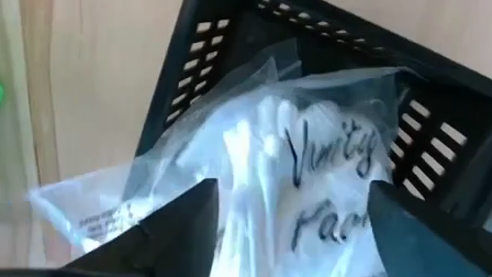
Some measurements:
After going 200 millimetres forward, am I still short of the black basket near <244, 12>? Reply YES or NO. NO.
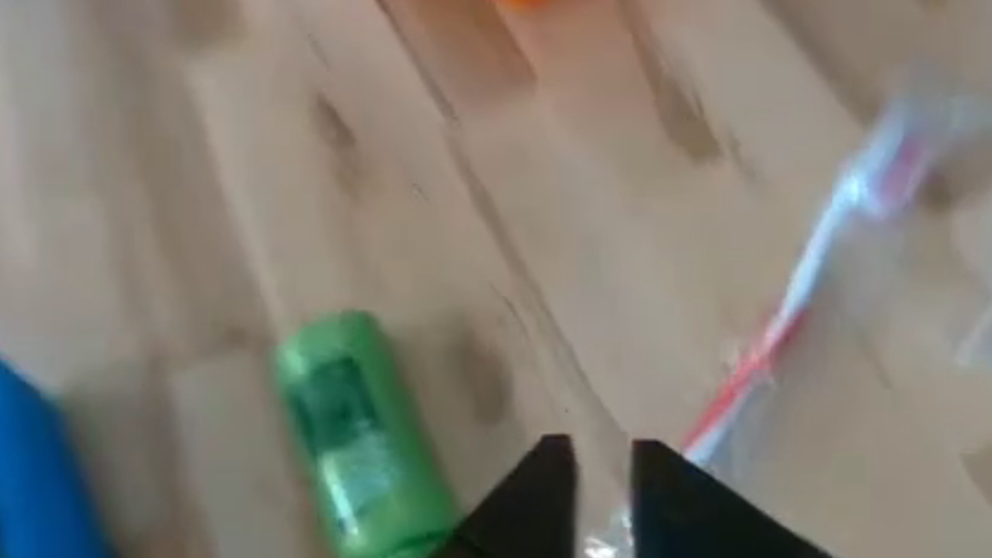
After going 200 millimetres forward, am I still short of the bottle near <387, 504>? Reply YES or NO. NO.
